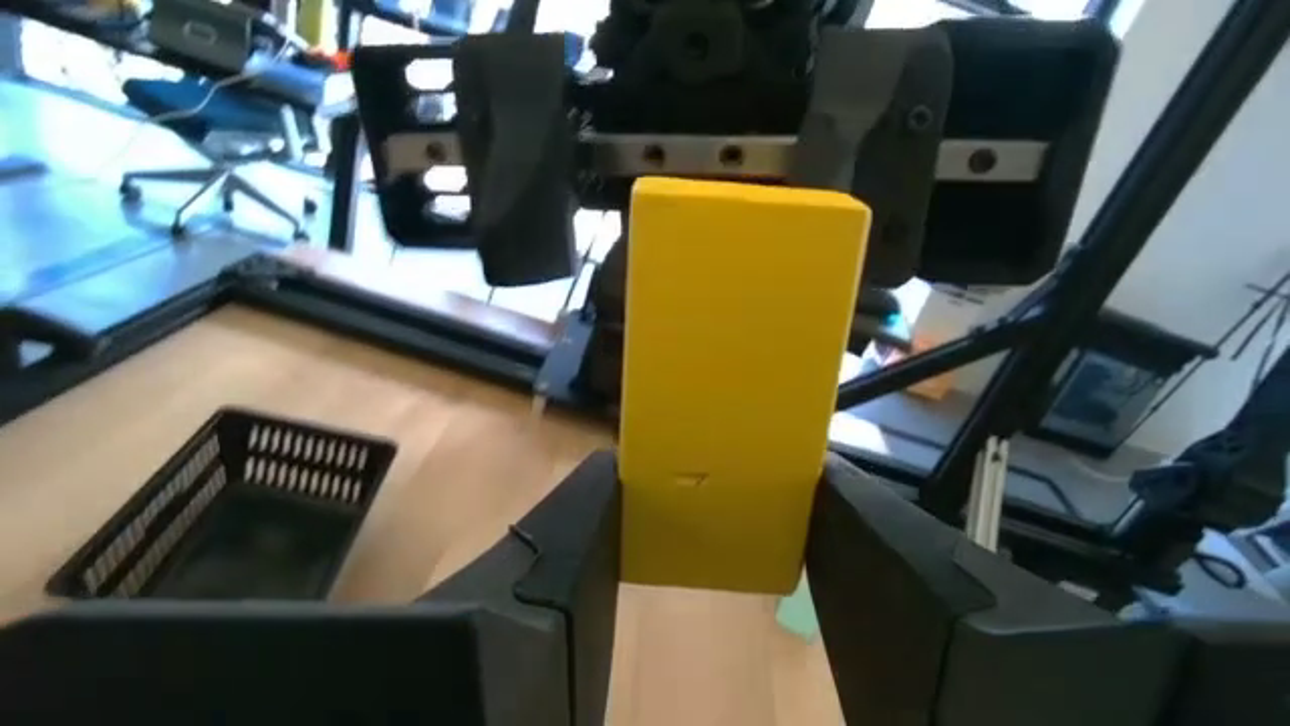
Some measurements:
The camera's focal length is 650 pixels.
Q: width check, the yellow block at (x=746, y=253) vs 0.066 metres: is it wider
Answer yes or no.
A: no
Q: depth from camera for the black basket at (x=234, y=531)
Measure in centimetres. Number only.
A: 40.6
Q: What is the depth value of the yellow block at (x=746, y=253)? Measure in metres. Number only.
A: 0.085
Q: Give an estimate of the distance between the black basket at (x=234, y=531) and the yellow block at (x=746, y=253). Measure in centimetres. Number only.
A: 43.7
